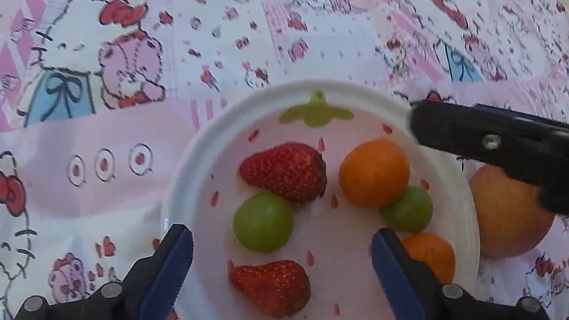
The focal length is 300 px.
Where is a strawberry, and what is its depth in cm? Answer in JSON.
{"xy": [291, 169], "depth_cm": 15.9}
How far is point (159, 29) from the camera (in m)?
0.185
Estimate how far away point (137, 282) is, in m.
0.074
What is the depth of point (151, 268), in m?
0.082
